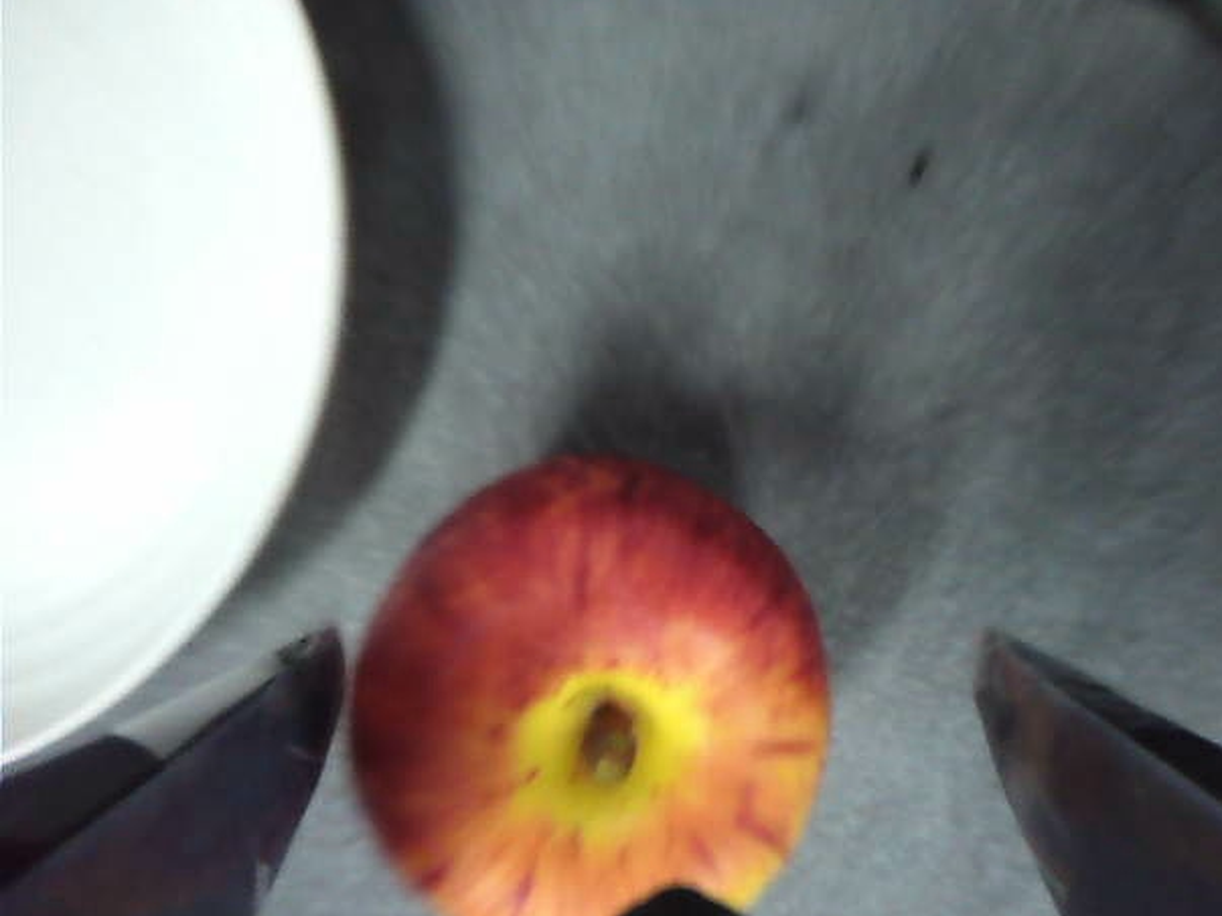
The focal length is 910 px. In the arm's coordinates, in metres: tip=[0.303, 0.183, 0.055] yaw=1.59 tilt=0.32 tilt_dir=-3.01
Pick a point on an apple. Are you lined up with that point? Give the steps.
Apple: pixel (592, 692)
Going straight down, the gripper lands at: (663, 653)
Offset right in the picture ≈ -0.009 m
Offset up in the picture ≈ -0.002 m
Picture right, in the arm's axes = (cos(yaw), sin(yaw)) = (cos(1.59), sin(1.59)) = (-0.019, 1.000)
Picture up, in the arm's axes = (-sin(yaw), cos(yaw)) = (-1.000, -0.019)
Move = offset right × picture right + offset up × picture up = -0.009 × (-0.019, 1.000) + (-0.002) × (-1.000, -0.019) = (0.002, -0.009) m
Goal = tip + move = (0.303, 0.183) + (0.002, -0.009) = (0.305, 0.174) m
Distance to move = √(0.002² + (-0.009)²) = 0.009 m
Lined up (within 0.02 m)? 0.009 < 0.02, so yes
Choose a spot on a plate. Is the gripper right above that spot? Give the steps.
Plate: pixel (173, 177)
Going straight down, the gripper lands at: (663, 653)
Offset right in the picture ≈ -0.091 m
Offset up in the picture ≈ 0.077 m
Picture right, in the arm's axes = (cos(yaw), sin(yaw)) = (cos(1.59), sin(1.59)) = (-0.019, 1.000)
Picture up, in the arm's axes = (-sin(yaw), cos(yaw)) = (-1.000, -0.019)
Move = offset right × picture right + offset up × picture up = -0.091 × (-0.019, 1.000) + 0.077 × (-1.000, -0.019) = (-0.075, -0.092) m
Goal = tip + move = (0.303, 0.183) + (-0.075, -0.092) = (0.228, 0.091) m
Distance to move = √((-0.075)² + (-0.092)²) = 0.119 m
Lined up (within 0.02 m)? 0.119 ≥ 0.02, so no
